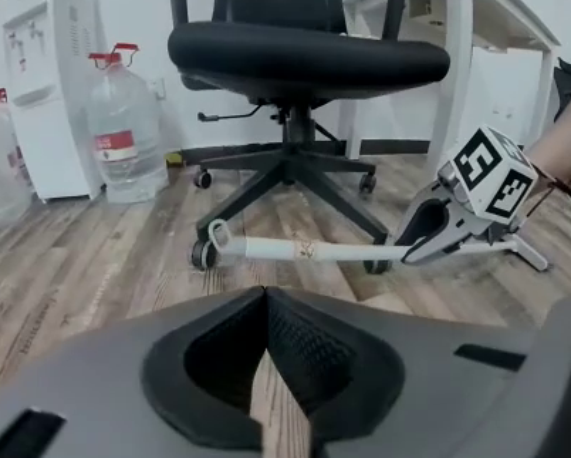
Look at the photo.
> Could you figure out which of point (404,268) and point (253,96) is farther away? Reply in plain English.
The more distant is point (404,268).
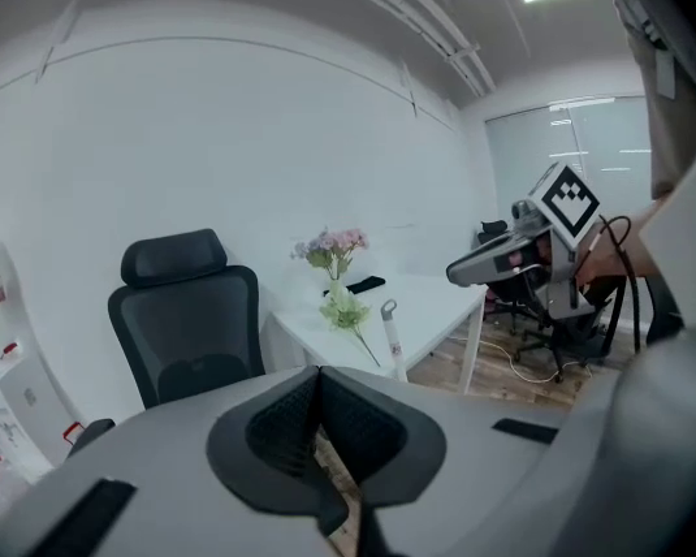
> Could you figure out which of point (436,375) and point (385,411) is farther away? Reply in plain English.
The more distant is point (436,375).
